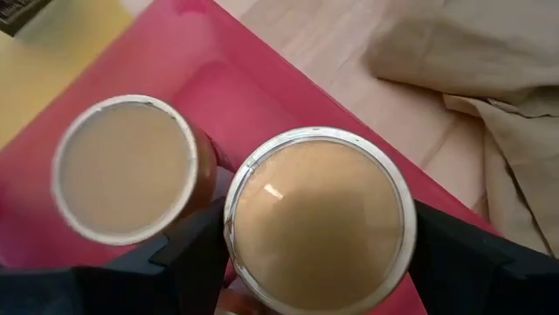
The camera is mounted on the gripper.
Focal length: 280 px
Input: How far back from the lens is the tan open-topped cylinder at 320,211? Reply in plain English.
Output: Approximately 8.3 cm.
